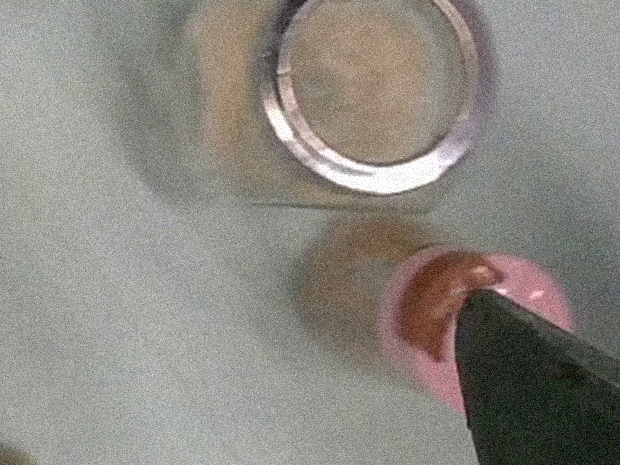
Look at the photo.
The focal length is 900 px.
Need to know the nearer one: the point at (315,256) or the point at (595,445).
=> the point at (595,445)
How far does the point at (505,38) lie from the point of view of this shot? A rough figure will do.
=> 15 inches
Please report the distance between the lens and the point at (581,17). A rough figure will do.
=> 15 inches
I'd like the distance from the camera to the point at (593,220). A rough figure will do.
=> 15 inches
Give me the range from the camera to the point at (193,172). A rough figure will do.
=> 14 inches
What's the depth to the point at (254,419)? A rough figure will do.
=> 14 inches
